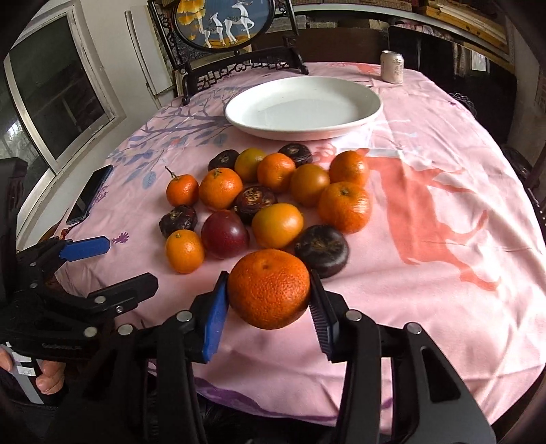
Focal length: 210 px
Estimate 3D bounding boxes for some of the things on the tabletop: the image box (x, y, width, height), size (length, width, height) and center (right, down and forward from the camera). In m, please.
1. yellow-orange citrus fruit: [318, 182, 54, 52], [0.037, 0.037, 0.026], [0.057, -0.008, 0.159] m
2. yellow-orange citrus fruit: [165, 230, 40, 44], [0.030, 0.027, 0.027], [-0.071, 0.026, 0.162] m

